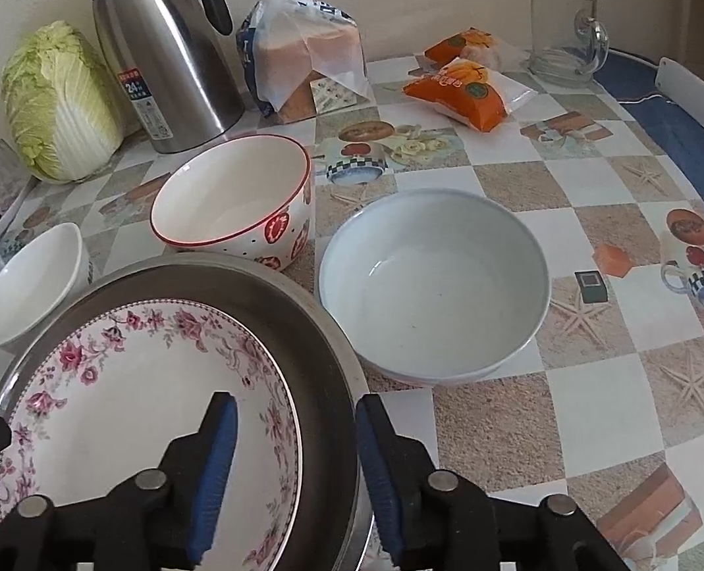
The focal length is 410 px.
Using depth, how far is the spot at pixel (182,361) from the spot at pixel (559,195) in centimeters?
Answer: roughly 29 centimetres
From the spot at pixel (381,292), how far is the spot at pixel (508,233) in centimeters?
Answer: roughly 8 centimetres
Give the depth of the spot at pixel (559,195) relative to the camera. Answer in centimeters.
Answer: roughly 28 centimetres
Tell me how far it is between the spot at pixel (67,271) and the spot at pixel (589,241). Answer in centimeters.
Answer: roughly 41 centimetres
